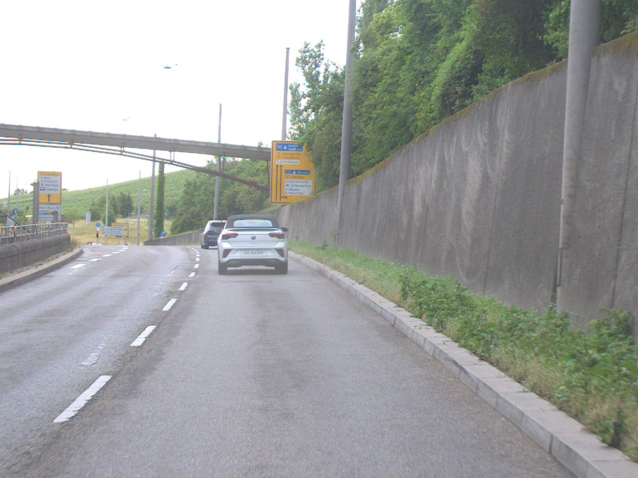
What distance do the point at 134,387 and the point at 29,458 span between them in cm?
375

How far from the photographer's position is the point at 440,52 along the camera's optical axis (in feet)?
134

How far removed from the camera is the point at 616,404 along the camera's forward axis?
9.48 meters

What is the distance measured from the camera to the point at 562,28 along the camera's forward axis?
23.8 meters

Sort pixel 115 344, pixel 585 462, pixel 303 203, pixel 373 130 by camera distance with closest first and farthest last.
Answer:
pixel 585 462 → pixel 115 344 → pixel 373 130 → pixel 303 203

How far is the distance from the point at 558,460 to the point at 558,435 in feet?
1.03

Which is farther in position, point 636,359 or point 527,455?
point 636,359

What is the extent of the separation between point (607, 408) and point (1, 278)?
827 inches

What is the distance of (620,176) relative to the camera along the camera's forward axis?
1422 centimetres

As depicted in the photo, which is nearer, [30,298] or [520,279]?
[520,279]

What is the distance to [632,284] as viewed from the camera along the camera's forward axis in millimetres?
13207

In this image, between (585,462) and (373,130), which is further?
(373,130)

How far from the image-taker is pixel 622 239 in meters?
13.8

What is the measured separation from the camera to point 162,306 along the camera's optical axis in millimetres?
23715

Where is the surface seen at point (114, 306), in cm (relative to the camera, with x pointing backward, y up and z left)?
(-2376, -112, 344)

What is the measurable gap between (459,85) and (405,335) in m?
17.4

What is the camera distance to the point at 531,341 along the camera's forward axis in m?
13.1

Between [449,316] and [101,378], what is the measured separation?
4.73 meters

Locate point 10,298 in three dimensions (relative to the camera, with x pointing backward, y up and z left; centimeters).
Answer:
(-2520, -106, 551)

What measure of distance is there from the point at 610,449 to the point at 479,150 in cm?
1617

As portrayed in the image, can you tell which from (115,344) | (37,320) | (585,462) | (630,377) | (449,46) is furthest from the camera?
(449,46)

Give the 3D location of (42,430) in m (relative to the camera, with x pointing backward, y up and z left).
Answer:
(-10.10, -1.36, 1.98)

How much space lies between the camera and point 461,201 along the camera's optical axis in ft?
84.2
